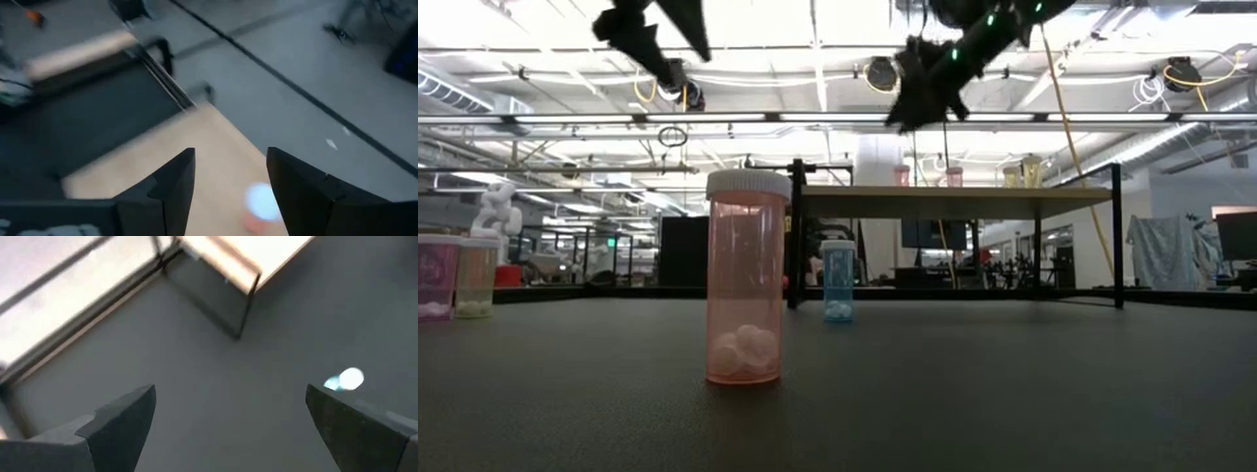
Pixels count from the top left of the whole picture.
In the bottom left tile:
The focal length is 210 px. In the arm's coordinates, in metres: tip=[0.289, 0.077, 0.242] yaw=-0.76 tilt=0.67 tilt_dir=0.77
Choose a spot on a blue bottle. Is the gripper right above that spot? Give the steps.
Blue bottle: pixel (346, 379)
Going straight down, the gripper lands at: (211, 415)
Gap right in the image ≈ 0.191 m
Gap up in the image ≈ 0.046 m
Image right, in the arm's axes = (cos(yaw), sin(yaw)) = (cos(-0.76), sin(-0.76)) = (0.725, -0.689)
Image up, in the arm's axes = (-sin(yaw), cos(yaw)) = (0.689, 0.725)
Move = gap right × image right + gap up × image up = 0.191 × (0.725, -0.689) + 0.046 × (0.689, 0.725) = (0.170, -0.098) m
Goal = tip + move = (0.289, 0.077) + (0.170, -0.098) = (0.459, -0.021) m
Length of the move = √(0.170² + (-0.098)²) = 0.196 m
Lined up (within 0.02 m)? 0.196 ≥ 0.02, so no
